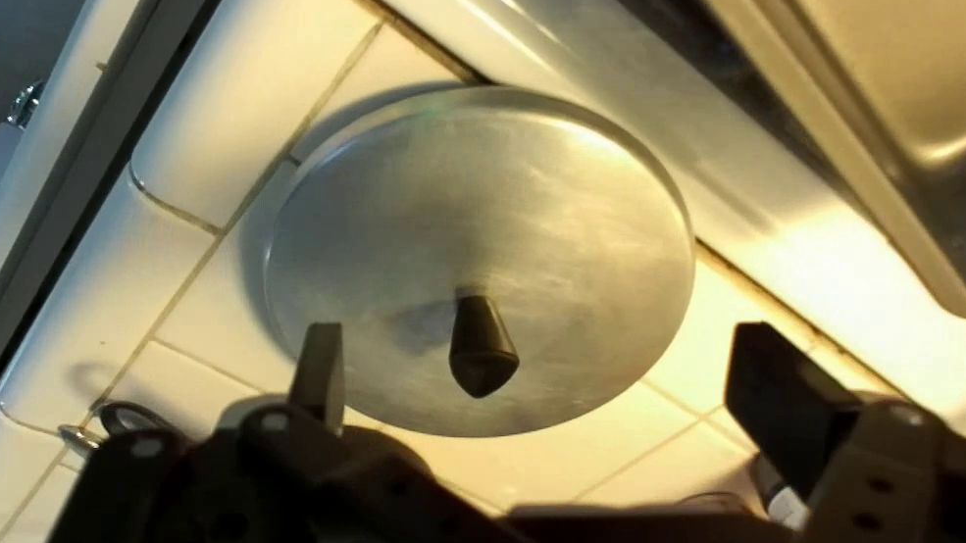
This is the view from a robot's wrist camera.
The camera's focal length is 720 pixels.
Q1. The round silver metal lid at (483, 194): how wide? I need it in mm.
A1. 145 millimetres

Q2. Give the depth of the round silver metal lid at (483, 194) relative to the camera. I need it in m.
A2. 0.227 metres

